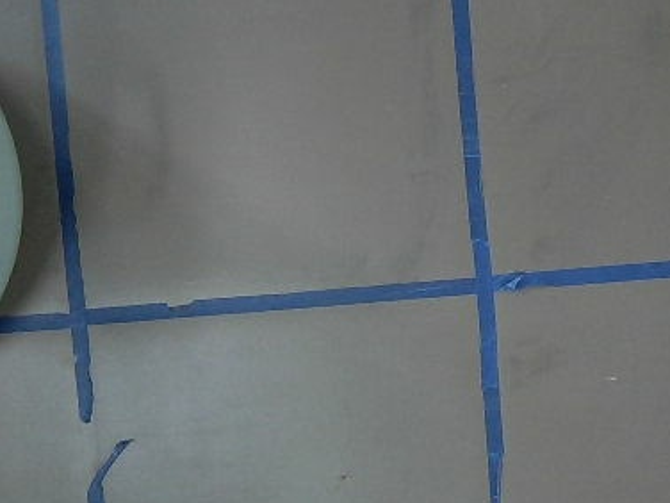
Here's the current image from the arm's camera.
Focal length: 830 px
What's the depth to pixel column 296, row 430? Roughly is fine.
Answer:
20 inches.
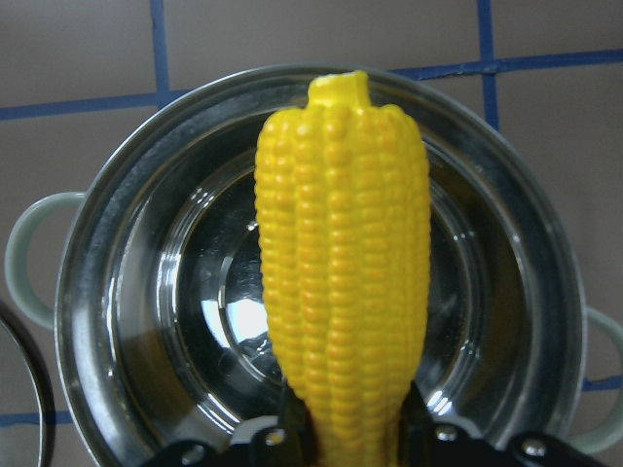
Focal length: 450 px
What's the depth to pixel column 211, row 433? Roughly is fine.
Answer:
10 inches.
